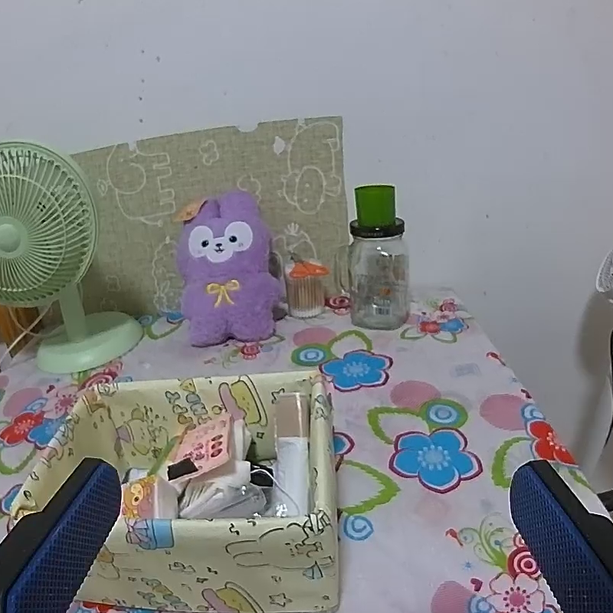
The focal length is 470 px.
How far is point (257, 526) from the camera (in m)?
0.221
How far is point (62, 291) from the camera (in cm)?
54.2
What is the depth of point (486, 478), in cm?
35.9
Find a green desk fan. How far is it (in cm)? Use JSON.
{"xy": [18, 213], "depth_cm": 45.7}
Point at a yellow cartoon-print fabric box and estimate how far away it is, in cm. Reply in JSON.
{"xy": [273, 562], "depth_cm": 23.4}
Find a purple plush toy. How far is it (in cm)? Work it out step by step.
Location: (231, 293)
Edges: (180, 272), (267, 263)
Size in pixels = √((267 − 180)² + (272 − 263)²) = 87 px
Actual size ≈ 12.1 cm
Depth = focal length × actual size / size in pixels = 470 × 12.1 / 87 = 65.4 cm
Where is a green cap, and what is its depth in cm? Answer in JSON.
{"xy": [375, 199], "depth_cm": 56.2}
